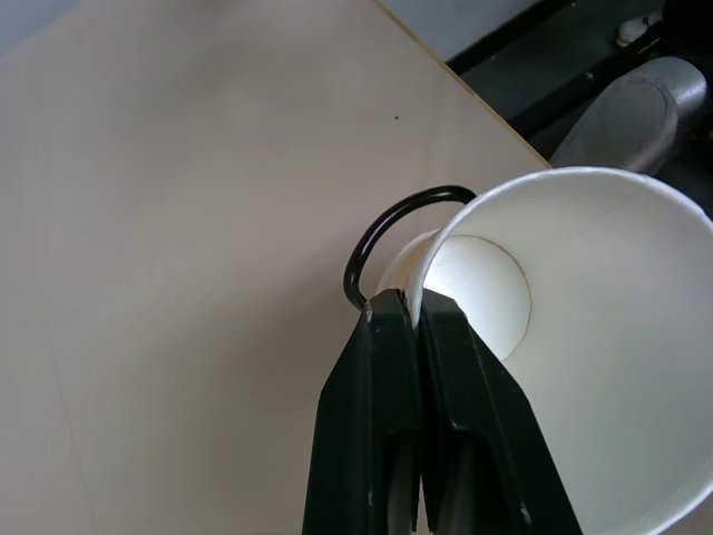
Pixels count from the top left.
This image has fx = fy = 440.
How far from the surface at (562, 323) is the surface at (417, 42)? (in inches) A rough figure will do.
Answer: roughly 11 inches
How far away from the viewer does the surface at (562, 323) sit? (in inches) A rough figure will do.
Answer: roughly 5 inches
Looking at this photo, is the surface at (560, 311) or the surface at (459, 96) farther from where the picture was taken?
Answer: the surface at (459, 96)
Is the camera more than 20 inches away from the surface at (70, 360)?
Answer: no
